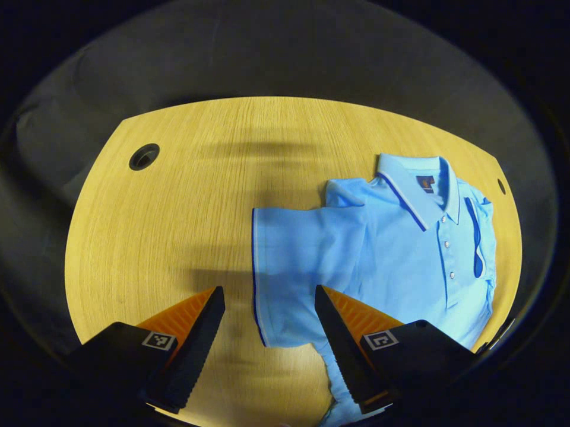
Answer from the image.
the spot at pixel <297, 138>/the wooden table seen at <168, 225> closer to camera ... The wooden table seen at <168, 225>.
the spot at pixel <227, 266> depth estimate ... 16 cm.
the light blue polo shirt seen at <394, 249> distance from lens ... 18 cm.
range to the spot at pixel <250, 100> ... 25 cm.
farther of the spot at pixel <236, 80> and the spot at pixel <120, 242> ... The spot at pixel <236, 80>.
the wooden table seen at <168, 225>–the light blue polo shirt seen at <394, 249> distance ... 24 cm.
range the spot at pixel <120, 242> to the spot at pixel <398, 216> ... 32 cm.
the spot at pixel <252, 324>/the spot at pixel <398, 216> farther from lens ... The spot at pixel <398, 216>.
